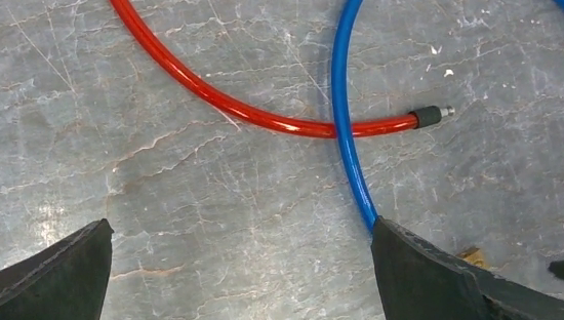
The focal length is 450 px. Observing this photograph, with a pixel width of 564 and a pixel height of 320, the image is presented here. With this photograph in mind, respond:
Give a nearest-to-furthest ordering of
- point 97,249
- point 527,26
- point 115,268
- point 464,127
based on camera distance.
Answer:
point 97,249 < point 115,268 < point 464,127 < point 527,26

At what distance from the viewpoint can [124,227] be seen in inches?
12.62

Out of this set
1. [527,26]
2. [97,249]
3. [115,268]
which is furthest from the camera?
[527,26]

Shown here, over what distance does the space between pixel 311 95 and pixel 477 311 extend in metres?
0.307

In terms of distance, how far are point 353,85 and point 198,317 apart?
0.232 meters

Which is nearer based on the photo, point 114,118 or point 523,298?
point 523,298

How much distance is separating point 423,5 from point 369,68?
8.5 centimetres

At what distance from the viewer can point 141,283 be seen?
0.321m

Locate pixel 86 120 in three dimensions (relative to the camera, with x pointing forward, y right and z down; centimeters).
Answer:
(31.8, -14.4, -2.9)

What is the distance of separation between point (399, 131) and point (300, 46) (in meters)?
0.113

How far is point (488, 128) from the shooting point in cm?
44.0

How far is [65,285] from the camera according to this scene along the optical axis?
104mm

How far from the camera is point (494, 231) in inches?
17.05

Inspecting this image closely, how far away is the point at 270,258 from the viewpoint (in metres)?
0.357

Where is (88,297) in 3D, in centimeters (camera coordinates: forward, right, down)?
(12.0, -5.5, 3.9)

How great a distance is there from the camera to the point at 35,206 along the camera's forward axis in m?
0.301

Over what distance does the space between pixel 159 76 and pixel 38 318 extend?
27.0cm

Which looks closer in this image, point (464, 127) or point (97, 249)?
point (97, 249)

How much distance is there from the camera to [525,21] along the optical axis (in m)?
0.465

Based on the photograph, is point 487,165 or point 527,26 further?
point 527,26

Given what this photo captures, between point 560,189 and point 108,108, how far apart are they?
1.434ft

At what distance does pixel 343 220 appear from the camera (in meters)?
0.380

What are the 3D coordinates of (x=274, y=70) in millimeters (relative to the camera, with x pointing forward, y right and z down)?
(370, -7, -74)
